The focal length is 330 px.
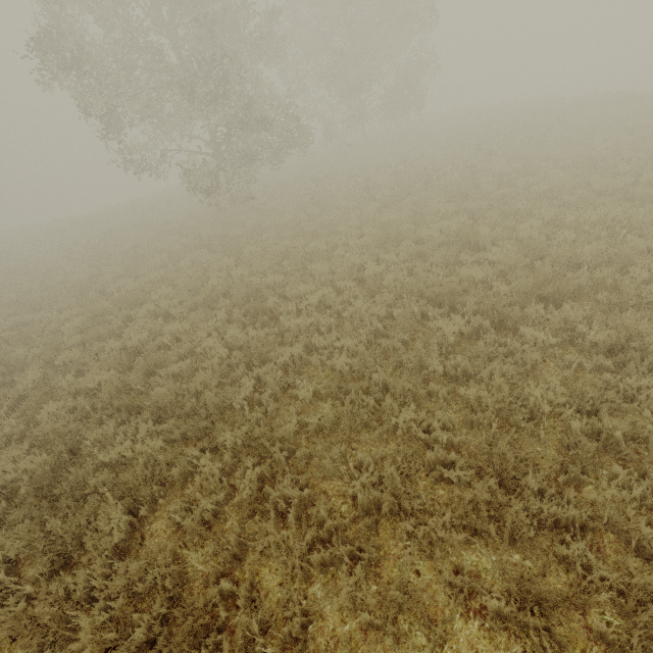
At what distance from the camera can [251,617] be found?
332 centimetres

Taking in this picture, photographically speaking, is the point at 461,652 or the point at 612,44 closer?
the point at 461,652

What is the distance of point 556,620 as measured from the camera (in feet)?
9.19

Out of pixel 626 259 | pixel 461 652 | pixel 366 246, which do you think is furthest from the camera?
pixel 366 246

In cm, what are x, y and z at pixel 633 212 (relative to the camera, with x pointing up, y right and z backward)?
(265, 713, -760)

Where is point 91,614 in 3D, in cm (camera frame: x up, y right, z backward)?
(-308, -251, -349)

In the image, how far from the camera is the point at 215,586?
3477 mm

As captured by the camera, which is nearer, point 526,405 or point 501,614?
point 501,614

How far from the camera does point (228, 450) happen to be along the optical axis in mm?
5086

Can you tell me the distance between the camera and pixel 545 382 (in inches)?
185

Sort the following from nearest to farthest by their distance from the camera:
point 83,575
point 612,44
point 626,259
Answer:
point 83,575 < point 626,259 < point 612,44

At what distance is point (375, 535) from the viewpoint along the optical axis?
12.4 feet

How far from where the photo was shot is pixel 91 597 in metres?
3.86

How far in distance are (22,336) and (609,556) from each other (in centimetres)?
1382

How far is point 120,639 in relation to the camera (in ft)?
11.5

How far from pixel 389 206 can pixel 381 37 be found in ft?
68.2

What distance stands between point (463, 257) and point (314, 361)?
15.3 feet

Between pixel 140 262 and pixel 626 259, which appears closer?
pixel 626 259

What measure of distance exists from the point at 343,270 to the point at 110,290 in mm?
9029

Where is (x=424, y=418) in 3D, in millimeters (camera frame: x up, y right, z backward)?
(-1337, 1425, -4727)

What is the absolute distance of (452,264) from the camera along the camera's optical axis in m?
8.10
